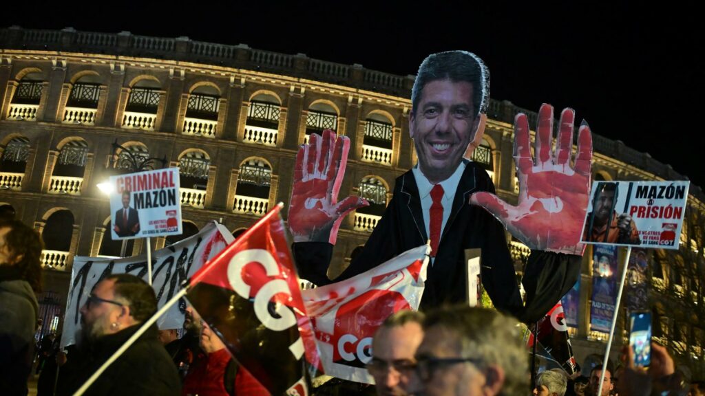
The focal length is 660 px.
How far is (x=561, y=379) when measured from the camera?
5.98 m

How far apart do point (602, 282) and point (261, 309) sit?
25457 millimetres

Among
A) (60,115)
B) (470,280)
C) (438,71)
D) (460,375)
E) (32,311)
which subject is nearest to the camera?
(460,375)

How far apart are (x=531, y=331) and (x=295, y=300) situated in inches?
202

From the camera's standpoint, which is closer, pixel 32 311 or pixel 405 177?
pixel 32 311

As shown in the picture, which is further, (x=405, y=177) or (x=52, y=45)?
(x=52, y=45)

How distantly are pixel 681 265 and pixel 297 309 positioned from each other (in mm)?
16749

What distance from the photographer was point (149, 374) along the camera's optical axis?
10.0 feet

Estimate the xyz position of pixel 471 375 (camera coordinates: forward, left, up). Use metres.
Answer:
(2.07, -0.37, -0.56)

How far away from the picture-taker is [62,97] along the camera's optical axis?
2658cm

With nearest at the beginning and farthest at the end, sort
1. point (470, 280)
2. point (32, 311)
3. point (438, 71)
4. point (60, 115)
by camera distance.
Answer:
point (32, 311) < point (470, 280) < point (438, 71) < point (60, 115)

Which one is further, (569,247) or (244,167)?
(244,167)

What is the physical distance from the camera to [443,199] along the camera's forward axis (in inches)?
223

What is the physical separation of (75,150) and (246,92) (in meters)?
7.25

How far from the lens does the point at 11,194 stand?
2555 cm

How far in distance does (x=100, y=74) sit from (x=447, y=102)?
2412 centimetres

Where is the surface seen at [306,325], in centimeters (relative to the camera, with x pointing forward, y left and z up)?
(379, 27, -73)

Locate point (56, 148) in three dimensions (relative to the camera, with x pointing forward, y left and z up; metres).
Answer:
(26.08, 11.67, 1.97)

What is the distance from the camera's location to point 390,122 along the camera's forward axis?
28.0 m

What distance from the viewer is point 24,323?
10.8 ft

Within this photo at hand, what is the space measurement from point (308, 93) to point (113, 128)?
785 cm

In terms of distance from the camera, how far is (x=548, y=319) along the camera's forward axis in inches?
341

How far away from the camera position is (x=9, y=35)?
88.2 feet
